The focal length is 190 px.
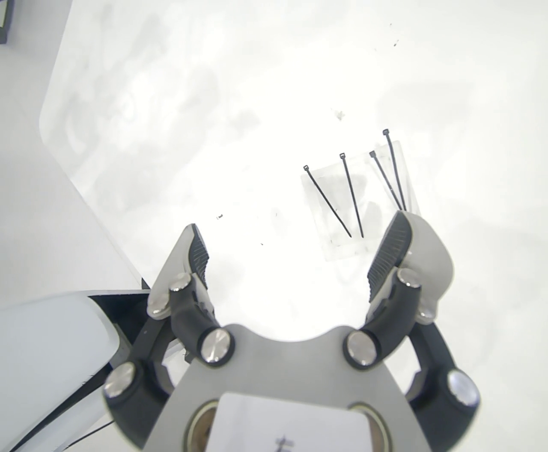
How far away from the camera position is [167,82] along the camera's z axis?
28.8 centimetres

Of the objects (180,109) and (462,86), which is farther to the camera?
(180,109)

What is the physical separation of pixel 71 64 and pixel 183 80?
0.27 meters

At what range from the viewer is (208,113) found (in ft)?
0.89

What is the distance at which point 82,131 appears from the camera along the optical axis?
0.36m

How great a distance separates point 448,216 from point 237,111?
0.907 feet

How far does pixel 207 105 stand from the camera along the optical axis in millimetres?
270

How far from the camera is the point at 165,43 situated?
28.3 cm

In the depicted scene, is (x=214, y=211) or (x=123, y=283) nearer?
(x=214, y=211)

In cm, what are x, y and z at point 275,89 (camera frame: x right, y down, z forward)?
(-1.9, -15.2, 23.7)

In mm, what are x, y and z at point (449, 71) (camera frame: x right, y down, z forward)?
(151, -133, 181)

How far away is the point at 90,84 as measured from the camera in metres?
0.34

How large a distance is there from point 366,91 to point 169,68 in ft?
0.94

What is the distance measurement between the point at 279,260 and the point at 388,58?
0.26 meters

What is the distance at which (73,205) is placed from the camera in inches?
63.11

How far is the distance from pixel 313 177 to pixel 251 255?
0.14 metres

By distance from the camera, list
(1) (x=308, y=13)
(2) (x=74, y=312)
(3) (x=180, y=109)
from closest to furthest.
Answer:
(1) (x=308, y=13)
(3) (x=180, y=109)
(2) (x=74, y=312)

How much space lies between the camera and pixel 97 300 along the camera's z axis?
0.45 m

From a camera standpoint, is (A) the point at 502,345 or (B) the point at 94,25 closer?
(A) the point at 502,345

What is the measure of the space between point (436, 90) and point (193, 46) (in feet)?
1.03

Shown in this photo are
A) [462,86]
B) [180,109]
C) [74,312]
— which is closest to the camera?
[462,86]

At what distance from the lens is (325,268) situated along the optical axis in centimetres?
23.6

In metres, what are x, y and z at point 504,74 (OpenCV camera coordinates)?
(0.190, -0.122, 0.168)
